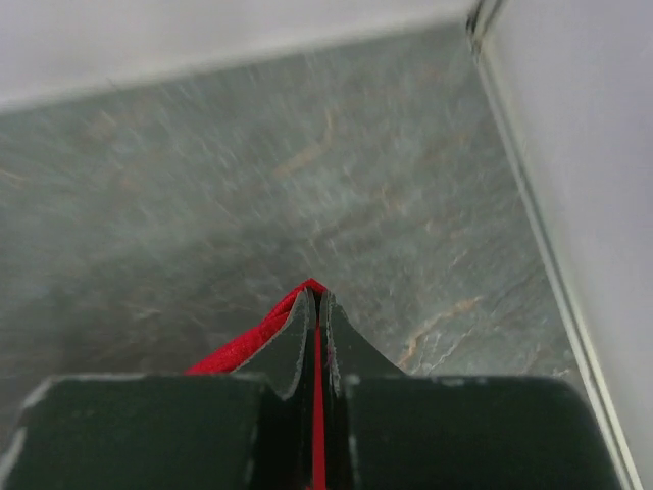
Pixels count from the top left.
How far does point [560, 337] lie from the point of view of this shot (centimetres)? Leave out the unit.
45.1
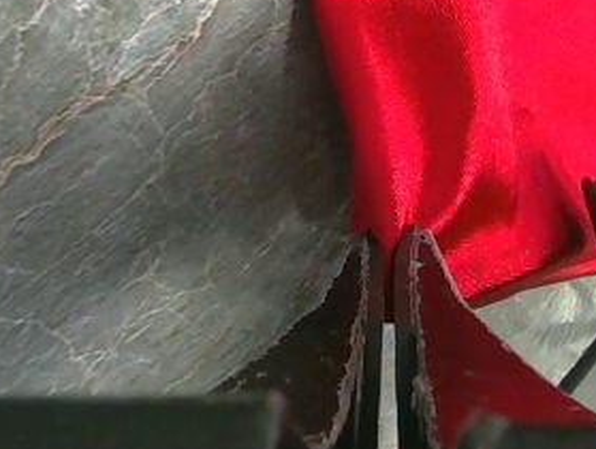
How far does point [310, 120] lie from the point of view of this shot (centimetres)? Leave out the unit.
16.6
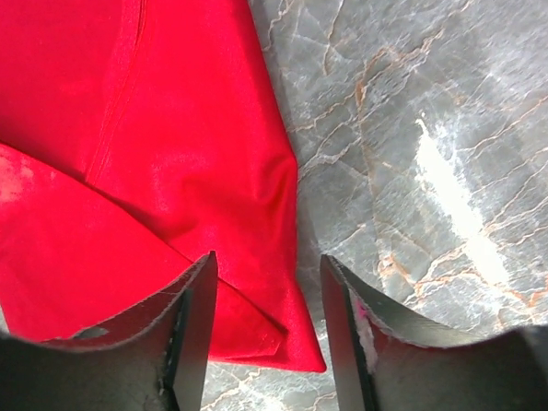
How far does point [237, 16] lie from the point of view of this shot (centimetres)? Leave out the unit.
15.4
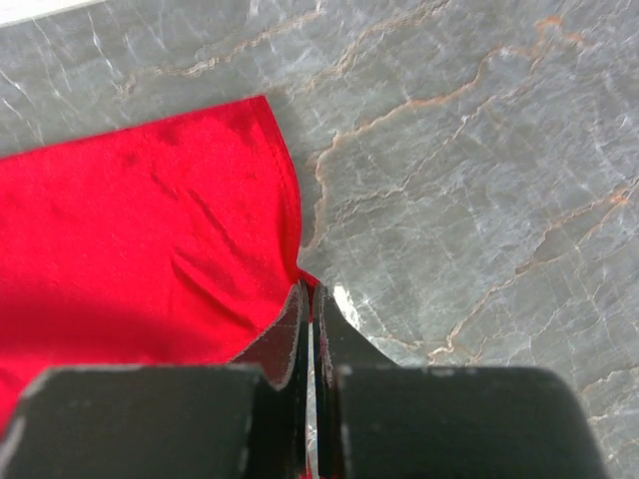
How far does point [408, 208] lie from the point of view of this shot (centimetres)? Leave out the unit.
20.6
